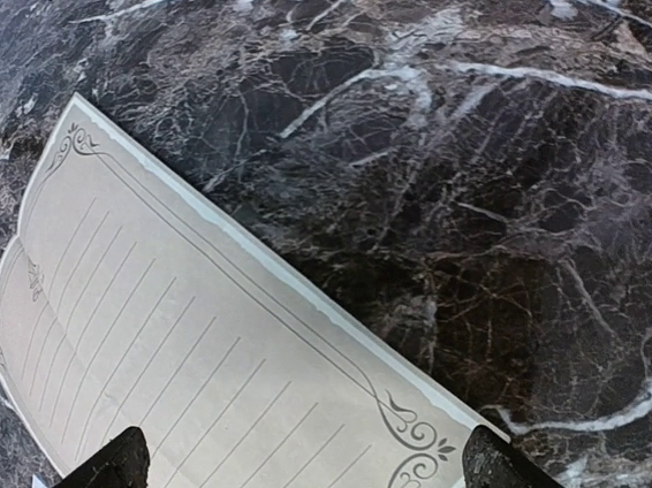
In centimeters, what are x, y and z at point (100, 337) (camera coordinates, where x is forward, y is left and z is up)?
(16.1, 10.5, -4.4)

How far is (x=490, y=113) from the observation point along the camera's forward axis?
0.399 ft

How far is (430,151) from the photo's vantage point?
0.127m

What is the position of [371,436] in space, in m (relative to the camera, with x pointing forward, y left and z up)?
(0.124, -0.016, -0.066)

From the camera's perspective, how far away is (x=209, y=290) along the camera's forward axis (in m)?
0.145

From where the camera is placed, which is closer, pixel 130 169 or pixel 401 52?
pixel 401 52

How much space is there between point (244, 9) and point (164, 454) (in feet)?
0.658

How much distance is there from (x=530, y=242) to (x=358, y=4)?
0.362ft

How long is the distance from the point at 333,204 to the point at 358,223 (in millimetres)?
11

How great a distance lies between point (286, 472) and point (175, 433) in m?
0.051

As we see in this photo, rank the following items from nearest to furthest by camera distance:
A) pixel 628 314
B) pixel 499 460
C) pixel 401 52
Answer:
pixel 499 460 → pixel 628 314 → pixel 401 52

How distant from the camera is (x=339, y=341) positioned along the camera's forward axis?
13.0cm

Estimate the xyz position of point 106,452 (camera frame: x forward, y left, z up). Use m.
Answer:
(0.073, 0.050, -0.048)

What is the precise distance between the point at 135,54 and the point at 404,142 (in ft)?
0.472

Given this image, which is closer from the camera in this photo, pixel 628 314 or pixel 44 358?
pixel 628 314

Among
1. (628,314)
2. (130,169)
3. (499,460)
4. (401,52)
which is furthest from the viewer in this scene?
(130,169)

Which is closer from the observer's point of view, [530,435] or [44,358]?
[530,435]

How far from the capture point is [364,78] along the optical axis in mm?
135

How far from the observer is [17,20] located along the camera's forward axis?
222 mm

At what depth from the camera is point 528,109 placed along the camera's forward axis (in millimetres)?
118

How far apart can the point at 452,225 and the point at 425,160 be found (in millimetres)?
23

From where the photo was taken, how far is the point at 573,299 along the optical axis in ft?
0.360

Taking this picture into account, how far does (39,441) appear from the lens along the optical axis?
174 mm
